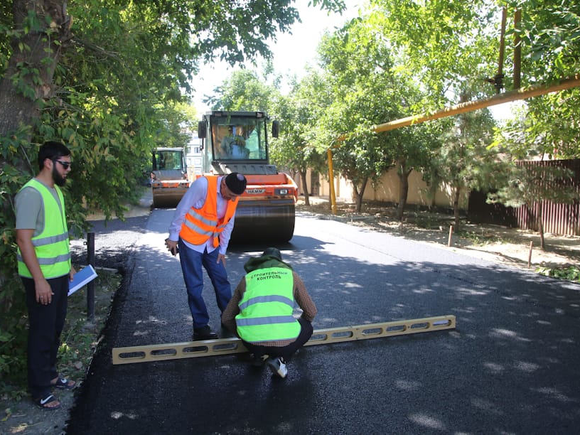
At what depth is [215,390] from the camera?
3742mm

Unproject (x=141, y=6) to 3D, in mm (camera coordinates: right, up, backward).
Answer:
(-2511, 3572, -7875)

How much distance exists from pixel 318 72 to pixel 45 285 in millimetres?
23182

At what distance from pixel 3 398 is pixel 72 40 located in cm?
328

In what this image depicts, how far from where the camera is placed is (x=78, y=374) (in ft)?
13.1

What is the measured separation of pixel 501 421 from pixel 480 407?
20 cm

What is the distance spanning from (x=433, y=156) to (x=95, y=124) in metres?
11.7

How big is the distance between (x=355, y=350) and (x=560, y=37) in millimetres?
5009

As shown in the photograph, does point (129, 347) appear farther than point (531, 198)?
No

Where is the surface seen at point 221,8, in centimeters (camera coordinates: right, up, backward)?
(-133, 405, -901)

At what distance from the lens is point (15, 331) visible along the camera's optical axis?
12.2 ft

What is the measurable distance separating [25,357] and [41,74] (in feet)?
7.90

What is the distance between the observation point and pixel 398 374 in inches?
159

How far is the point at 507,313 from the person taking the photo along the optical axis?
5851 mm

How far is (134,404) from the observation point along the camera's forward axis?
3521 millimetres

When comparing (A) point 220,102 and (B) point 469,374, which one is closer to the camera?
(B) point 469,374

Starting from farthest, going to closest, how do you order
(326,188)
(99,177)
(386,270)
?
(326,188) → (386,270) → (99,177)

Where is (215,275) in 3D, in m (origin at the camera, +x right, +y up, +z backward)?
(-0.79, -0.61, -4.89)

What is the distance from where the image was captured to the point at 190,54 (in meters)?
8.44

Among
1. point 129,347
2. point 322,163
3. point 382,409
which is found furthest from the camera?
point 322,163

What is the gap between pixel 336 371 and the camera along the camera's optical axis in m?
4.10

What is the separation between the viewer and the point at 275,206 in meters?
10.4

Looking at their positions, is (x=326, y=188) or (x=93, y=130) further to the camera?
(x=326, y=188)
